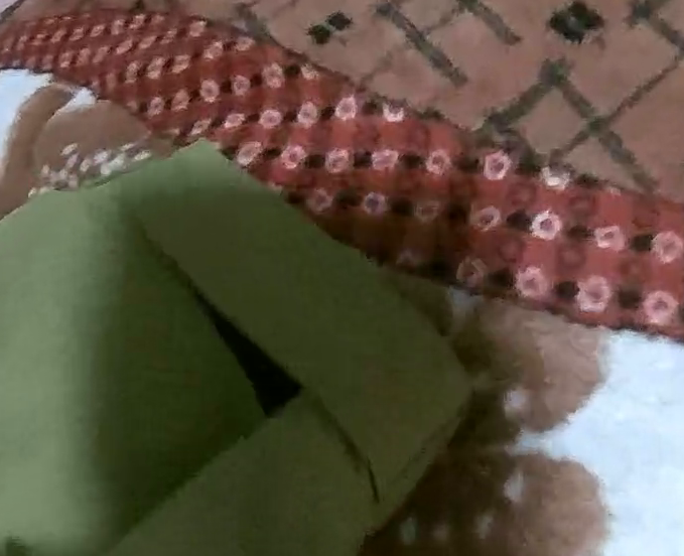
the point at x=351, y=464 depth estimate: 4.8 inches
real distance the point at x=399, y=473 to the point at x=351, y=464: 0.4 inches
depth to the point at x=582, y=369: 5.4 inches
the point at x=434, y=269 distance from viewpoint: 6.3 inches
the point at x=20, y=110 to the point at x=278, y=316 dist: 9.1 inches
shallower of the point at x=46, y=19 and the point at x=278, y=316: The point at x=278, y=316
